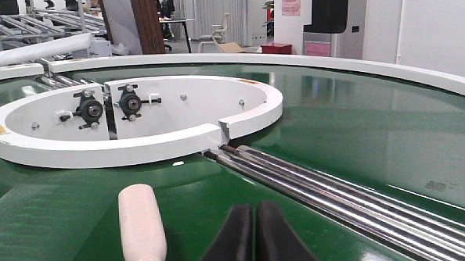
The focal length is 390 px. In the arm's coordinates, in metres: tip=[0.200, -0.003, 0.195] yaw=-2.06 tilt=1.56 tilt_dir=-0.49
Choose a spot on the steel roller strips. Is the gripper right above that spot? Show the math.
Steel roller strips: at (352, 202)
Where the gripper would land: (251, 231)
Offset right in the picture ~ 0.137 m
Offset up in the picture ~ 0.338 m
Picture right, in the arm's axes = (cos(yaw), sin(yaw)) = (cos(-2.06), sin(-2.06)) = (-0.470, -0.883)
Picture up, in the arm's axes = (-sin(yaw), cos(yaw)) = (0.883, -0.470)
Move = offset right * picture right + offset up * picture up = 0.137 * (-0.470, -0.883) + 0.338 * (0.883, -0.470) = (0.234, -0.280) m
New position = tip + move = (0.200, -0.003) + (0.234, -0.280) = (0.434, -0.283) m
Distance to move = sqrt(0.234**2 + (-0.280)**2) = 0.365 m
Lined up (within 0.02 m)? 0.365 >= 0.02, so no
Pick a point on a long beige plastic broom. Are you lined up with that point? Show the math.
Long beige plastic broom: at (142, 221)
Where the gripper would land: (251, 231)
Offset right in the picture ~ -0.102 m
Offset up in the picture ~ 0.214 m
Picture right, in the arm's axes = (cos(yaw), sin(yaw)) = (cos(-2.06), sin(-2.06)) = (-0.470, -0.883)
Picture up, in the arm's axes = (-sin(yaw), cos(yaw)) = (0.883, -0.470)
Move = offset right * picture right + offset up * picture up = -0.102 * (-0.470, -0.883) + 0.214 * (0.883, -0.470) = (0.237, -0.011) m
New position = tip + move = (0.200, -0.003) + (0.237, -0.011) = (0.437, -0.014) m
Distance to move = sqrt(0.237**2 + (-0.011)**2) = 0.237 m
Lined up (within 0.02 m)? 0.237 >= 0.02, so no
